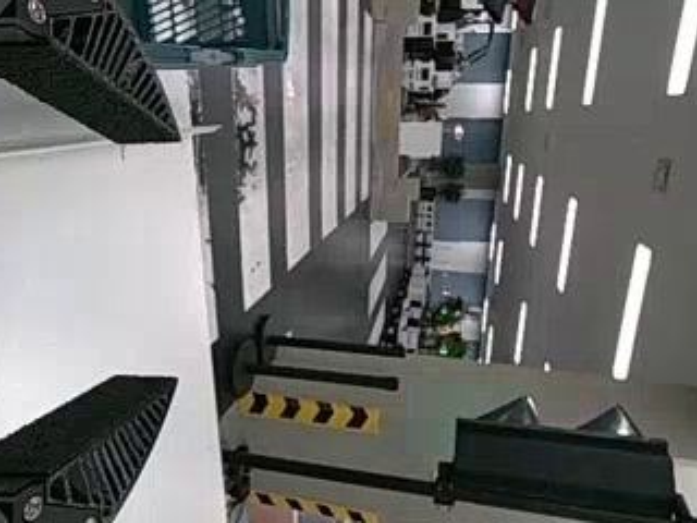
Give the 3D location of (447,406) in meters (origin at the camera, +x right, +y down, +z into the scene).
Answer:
(0.563, 0.826, 2.695)

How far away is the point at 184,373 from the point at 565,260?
20.748ft

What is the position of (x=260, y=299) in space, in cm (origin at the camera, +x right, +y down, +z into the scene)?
(-54.2, 23.4, 290.2)

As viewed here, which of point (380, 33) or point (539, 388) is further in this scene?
point (380, 33)

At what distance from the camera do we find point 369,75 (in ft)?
19.004

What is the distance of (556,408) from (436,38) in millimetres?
7979

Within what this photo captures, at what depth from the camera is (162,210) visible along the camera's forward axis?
0.556 meters

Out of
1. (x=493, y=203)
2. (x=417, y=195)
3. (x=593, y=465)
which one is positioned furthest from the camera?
(x=493, y=203)

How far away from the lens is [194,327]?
0.643 metres

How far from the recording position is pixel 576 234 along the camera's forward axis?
19.097 feet

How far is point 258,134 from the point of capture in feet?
8.802

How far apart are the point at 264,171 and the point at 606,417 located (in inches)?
83.90

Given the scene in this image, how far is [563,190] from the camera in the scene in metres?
6.629

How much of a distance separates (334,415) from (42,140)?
7.848 ft

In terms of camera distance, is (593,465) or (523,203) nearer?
(593,465)

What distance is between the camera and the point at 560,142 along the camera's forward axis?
6.919 meters

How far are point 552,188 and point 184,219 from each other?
7.606m

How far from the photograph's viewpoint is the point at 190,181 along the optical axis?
1.999 ft

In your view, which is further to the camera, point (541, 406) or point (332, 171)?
point (332, 171)

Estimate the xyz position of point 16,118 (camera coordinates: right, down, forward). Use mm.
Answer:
(-264, -114, 370)

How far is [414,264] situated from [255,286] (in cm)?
1150.2

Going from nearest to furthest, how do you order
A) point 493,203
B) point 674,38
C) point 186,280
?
point 186,280 < point 674,38 < point 493,203

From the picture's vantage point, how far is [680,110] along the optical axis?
11.208ft
